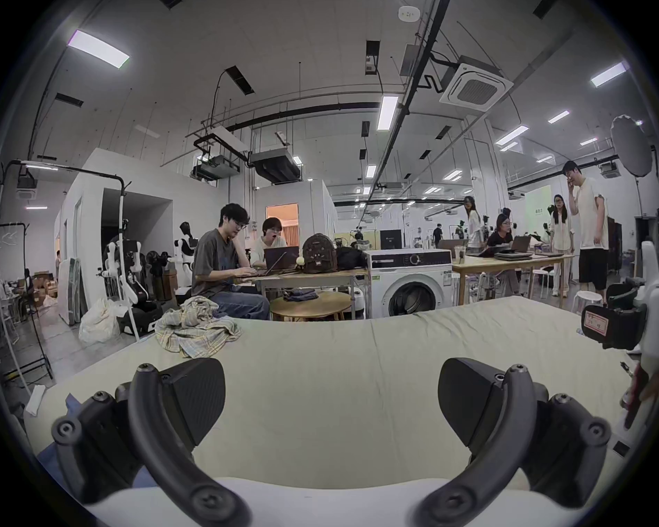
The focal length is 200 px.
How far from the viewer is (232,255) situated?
153.9 centimetres

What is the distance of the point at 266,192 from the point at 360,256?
5784 millimetres

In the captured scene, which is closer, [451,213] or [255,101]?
[255,101]

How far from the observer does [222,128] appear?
2899mm

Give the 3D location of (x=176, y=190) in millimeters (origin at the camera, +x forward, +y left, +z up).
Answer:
(3722, 3781, 1820)

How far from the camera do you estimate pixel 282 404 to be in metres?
0.360

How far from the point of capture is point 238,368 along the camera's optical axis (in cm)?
49.2

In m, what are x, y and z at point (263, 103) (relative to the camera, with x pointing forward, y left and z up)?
(3.725, 1.658, 4.017)

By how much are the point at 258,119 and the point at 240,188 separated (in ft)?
8.921

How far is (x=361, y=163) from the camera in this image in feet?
24.429

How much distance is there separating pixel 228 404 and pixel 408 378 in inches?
17.32

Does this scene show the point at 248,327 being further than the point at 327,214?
No

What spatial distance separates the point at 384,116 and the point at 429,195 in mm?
5559

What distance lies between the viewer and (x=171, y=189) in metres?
3.543

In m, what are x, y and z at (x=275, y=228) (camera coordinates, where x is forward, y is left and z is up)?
(2.056, 0.580, 0.379)

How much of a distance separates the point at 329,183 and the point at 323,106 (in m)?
5.014

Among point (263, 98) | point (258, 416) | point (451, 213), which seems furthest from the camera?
point (451, 213)

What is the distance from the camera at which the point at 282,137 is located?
5.822 metres

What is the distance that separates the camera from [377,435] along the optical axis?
262 mm

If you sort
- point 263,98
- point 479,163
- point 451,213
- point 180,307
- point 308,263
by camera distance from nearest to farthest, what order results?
point 180,307 < point 308,263 < point 263,98 < point 479,163 < point 451,213

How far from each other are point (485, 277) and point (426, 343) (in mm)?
2255

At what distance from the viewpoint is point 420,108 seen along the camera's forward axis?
449.3 cm

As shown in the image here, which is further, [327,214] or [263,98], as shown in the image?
[327,214]
